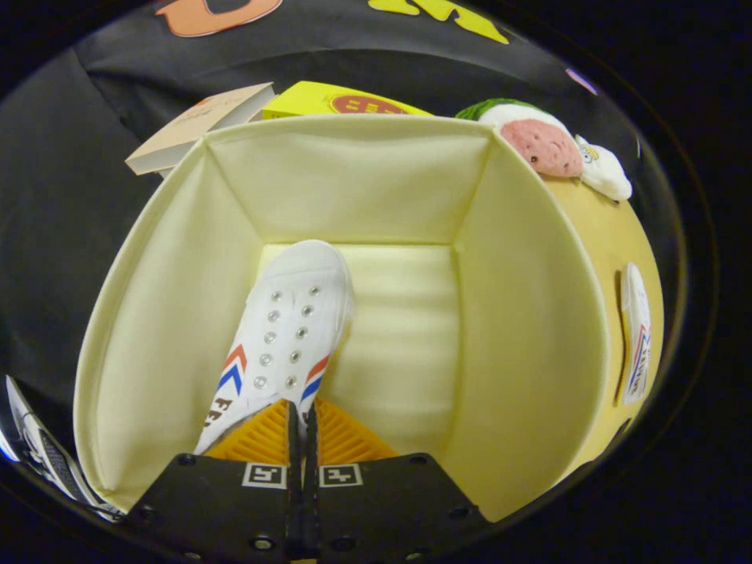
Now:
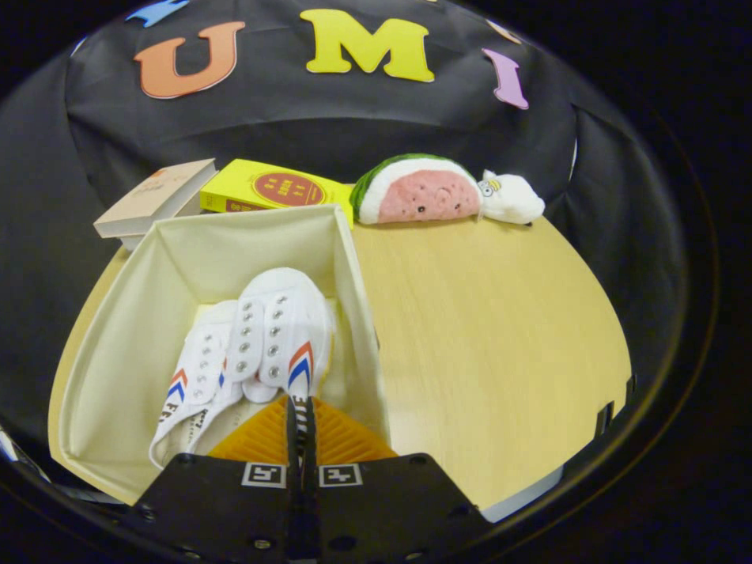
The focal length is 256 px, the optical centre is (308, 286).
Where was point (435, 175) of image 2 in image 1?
[546, 127]
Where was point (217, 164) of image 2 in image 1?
[277, 88]
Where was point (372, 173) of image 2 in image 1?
[477, 109]
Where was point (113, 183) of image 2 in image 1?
[150, 122]
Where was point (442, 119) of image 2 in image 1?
[525, 75]
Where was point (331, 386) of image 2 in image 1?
[442, 380]
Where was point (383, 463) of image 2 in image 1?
on the gripper
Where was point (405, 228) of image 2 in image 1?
hidden
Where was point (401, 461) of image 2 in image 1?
on the gripper
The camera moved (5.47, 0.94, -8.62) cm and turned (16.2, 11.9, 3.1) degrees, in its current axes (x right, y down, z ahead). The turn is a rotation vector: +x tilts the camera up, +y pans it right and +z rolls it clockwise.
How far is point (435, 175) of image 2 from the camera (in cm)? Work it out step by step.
Same point in image 1: (546, 127)
Lens distortion: too large to triangulate
Depth ~ 38.0 cm
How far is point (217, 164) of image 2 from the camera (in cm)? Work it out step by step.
Same point in image 1: (277, 88)
Lens distortion: too large to triangulate
Depth ~ 58.4 cm
